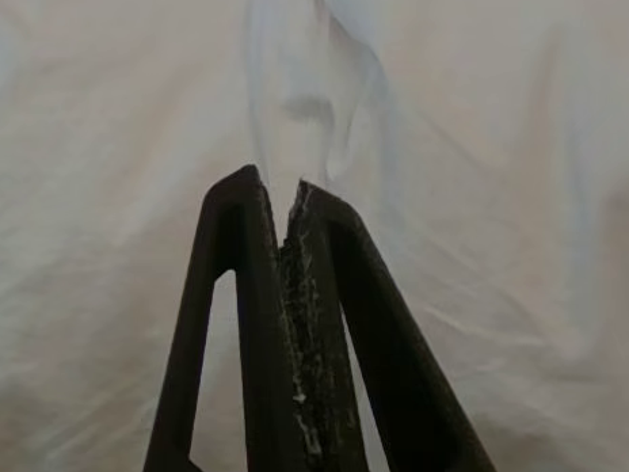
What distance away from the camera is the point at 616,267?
33.6cm

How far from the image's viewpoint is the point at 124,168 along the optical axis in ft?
1.157

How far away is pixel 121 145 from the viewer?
1.167 feet

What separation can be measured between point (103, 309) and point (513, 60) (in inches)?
7.38

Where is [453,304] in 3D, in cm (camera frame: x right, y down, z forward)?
(4.9, 2.5, 32.5)

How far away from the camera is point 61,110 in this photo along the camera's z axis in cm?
35.9

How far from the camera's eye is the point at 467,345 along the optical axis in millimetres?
325

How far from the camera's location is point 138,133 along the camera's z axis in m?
0.358

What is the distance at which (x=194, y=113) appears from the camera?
14.26 inches

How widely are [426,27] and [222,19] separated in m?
0.091

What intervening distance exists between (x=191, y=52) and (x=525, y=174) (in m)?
0.149

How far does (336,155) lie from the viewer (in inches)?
13.86

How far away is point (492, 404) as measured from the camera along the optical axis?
1.060 ft

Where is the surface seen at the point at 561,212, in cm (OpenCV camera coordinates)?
(8.8, -0.8, 33.0)

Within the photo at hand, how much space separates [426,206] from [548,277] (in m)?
0.050

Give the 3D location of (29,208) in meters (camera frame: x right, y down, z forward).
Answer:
(-0.117, -0.011, 0.349)

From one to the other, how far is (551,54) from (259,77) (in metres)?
0.115

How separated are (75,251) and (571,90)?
20.2 centimetres
